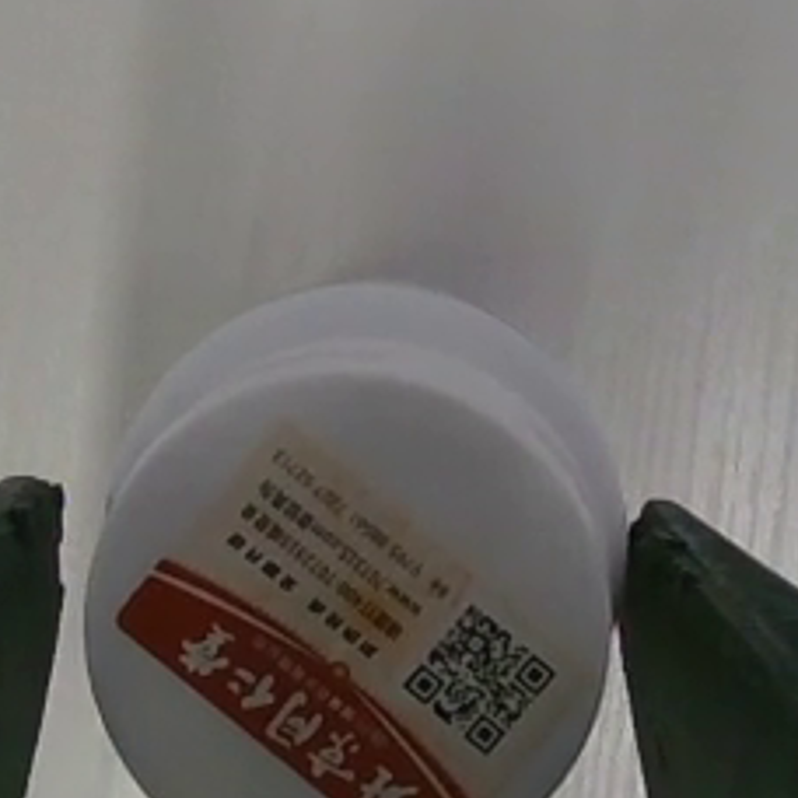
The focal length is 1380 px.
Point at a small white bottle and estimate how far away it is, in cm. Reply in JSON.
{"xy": [358, 572], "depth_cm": 9.9}
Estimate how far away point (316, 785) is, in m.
0.100
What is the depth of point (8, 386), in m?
0.208
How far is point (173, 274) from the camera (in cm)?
20.6
